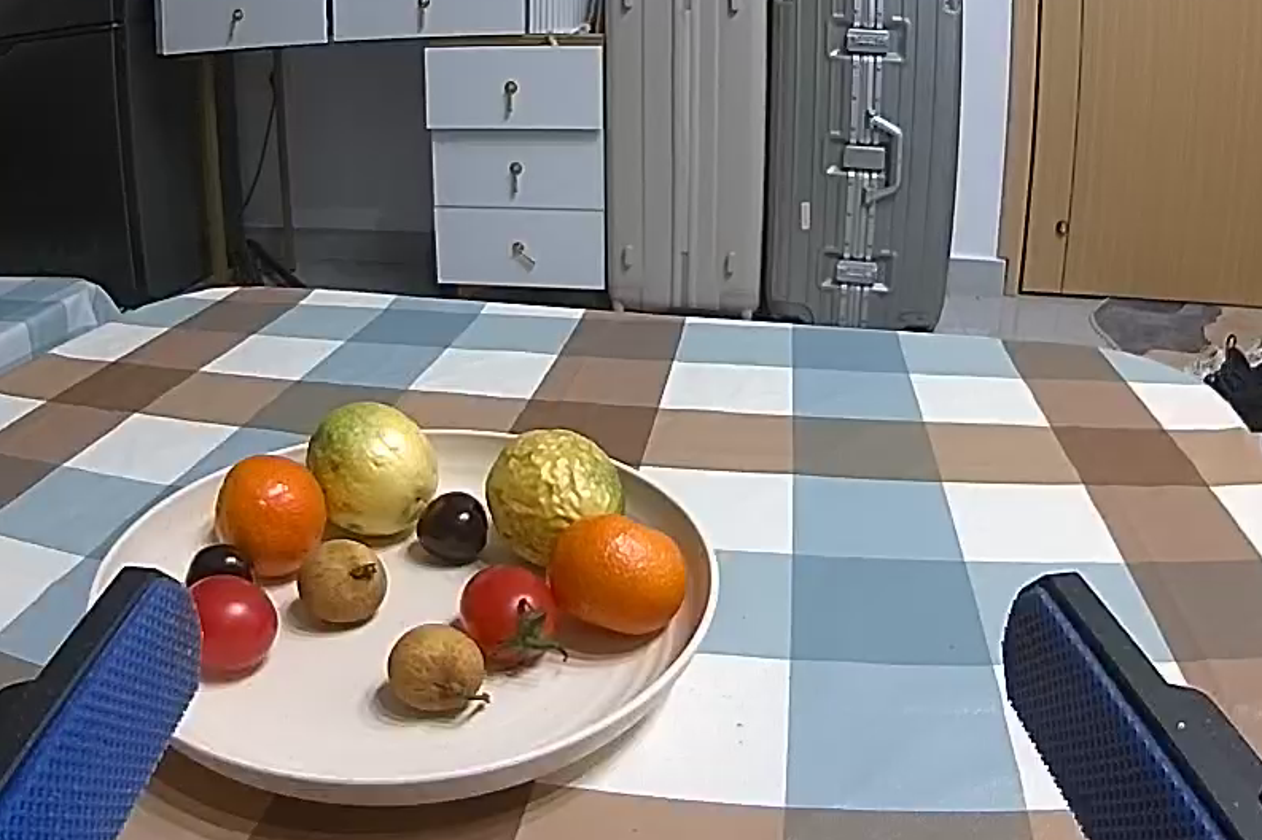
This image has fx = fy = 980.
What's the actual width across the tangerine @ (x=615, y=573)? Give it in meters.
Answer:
0.042 m
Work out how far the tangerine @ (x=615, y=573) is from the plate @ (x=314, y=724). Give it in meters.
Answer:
0.099 m
